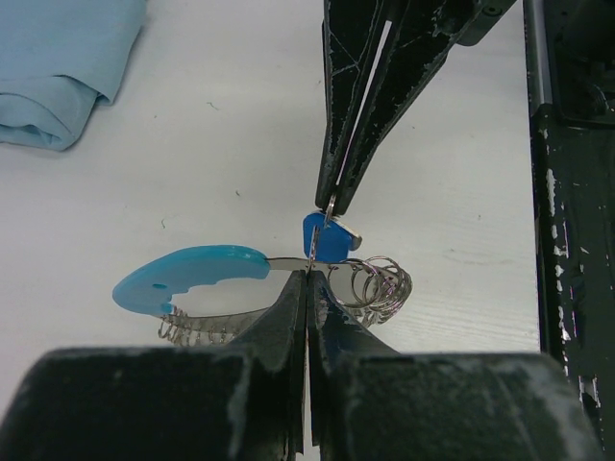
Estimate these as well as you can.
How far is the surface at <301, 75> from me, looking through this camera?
38.7 cm

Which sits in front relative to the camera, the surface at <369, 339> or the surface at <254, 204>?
the surface at <369, 339>

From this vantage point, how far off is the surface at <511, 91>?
36.5 cm

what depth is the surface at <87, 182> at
34.2 cm

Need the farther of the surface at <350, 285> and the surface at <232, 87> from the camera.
the surface at <232, 87>

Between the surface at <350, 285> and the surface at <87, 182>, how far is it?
29.6 cm

